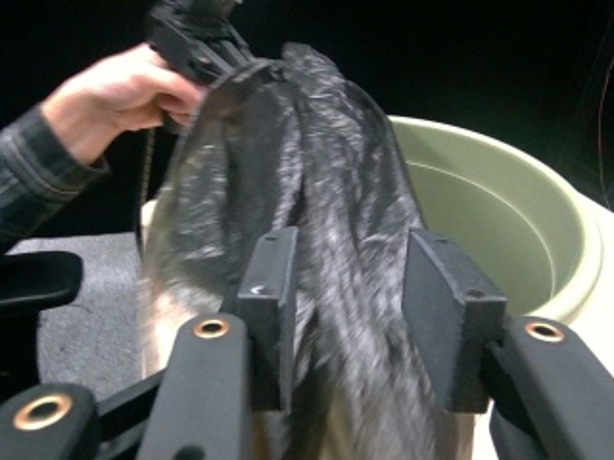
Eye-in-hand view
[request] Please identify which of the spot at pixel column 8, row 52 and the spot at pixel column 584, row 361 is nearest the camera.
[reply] spot at pixel column 584, row 361
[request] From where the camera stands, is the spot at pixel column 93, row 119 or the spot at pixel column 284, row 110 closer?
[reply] spot at pixel column 284, row 110
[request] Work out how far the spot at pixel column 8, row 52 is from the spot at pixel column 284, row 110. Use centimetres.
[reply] 106.0
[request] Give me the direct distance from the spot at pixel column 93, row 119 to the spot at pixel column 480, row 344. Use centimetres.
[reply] 36.7
